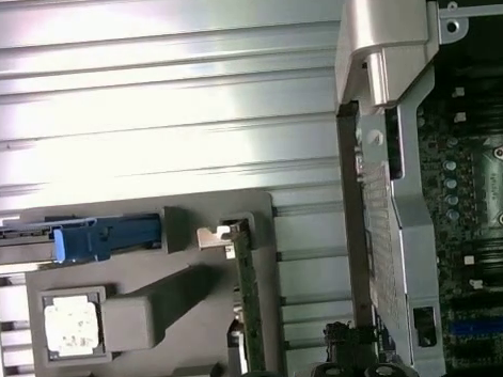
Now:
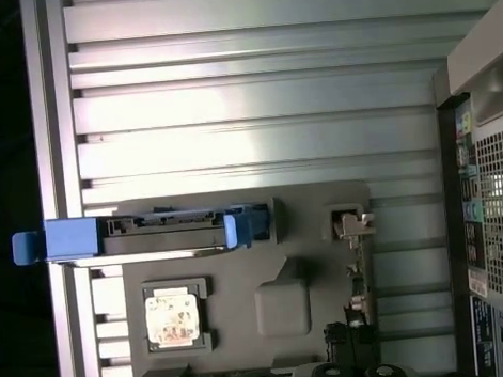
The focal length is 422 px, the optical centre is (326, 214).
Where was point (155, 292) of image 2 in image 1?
[54, 300]
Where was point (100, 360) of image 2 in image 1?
[6, 368]
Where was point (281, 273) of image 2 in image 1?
[150, 284]
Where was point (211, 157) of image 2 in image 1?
[115, 165]
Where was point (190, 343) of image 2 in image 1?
[90, 351]
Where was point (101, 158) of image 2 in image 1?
[7, 166]
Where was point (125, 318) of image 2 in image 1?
[29, 326]
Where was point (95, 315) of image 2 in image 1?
[0, 323]
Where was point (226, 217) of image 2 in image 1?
[55, 232]
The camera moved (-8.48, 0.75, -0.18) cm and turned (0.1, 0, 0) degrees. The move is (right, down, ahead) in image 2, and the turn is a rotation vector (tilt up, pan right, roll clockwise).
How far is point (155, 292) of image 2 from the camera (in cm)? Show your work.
Match in image 1: (54, 300)
Lens distortion: small
With the camera's turn undone = (54, 300) rotated by (-0.1, 0, 0) degrees = (54, 301)
Disparity in x = 54 - 155 = -101 px
Pixels from centre = 54 - 326 = -272 px
Depth = (focal length * move right - pixels from centre * move ahead) / disparity = (422 * (-8.48) - (-272) * (-0.18)) / (-101) = (-3578.56 - 48.96) / (-101) = -3627.52 / (-101) = 35.9 cm
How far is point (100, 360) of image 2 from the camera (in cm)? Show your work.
Match in image 1: (6, 368)
Lens distortion: too large to triangulate
Estimated depth ~ 37.4 cm
